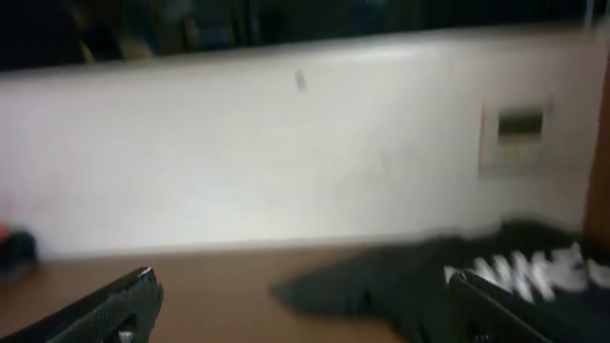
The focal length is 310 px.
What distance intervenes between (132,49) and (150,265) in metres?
0.442

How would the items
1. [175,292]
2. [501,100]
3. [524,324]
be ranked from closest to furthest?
[524,324]
[175,292]
[501,100]

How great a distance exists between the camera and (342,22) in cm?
60.3

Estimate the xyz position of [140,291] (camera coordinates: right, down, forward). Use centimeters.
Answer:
(-4.4, 3.3, 8.4)

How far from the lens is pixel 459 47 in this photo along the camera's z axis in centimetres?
56.9

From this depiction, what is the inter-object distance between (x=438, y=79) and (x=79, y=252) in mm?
841

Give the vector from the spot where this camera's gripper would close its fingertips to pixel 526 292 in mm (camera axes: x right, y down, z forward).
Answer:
(312, 135, 330)

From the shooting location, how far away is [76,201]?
657 mm

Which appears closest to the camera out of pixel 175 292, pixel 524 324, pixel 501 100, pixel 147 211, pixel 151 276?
pixel 524 324

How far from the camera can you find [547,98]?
58.5 cm

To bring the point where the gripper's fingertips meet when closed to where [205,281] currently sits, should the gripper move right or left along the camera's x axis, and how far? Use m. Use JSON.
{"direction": "left", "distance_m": 0.171}

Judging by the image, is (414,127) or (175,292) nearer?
(175,292)

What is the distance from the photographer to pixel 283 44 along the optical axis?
2.018 feet

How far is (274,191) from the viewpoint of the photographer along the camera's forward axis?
645 millimetres

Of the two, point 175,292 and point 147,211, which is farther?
point 147,211

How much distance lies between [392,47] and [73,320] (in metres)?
0.607

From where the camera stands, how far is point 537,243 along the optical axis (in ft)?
1.801

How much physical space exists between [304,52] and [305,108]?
10.2 cm

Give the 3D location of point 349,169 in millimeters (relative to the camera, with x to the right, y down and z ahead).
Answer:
(96, -3, 630)

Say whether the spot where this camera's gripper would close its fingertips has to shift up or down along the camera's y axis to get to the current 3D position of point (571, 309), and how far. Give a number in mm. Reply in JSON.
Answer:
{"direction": "down", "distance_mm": 140}

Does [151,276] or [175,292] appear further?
[175,292]

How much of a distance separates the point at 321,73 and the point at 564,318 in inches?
19.94

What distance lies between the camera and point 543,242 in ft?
1.798

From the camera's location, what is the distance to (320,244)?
0.646 m

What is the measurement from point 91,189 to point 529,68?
2.969 ft

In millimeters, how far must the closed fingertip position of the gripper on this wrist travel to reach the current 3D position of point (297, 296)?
410

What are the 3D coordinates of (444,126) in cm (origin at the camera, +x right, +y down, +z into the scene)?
(27.9, -8.7, 60.3)
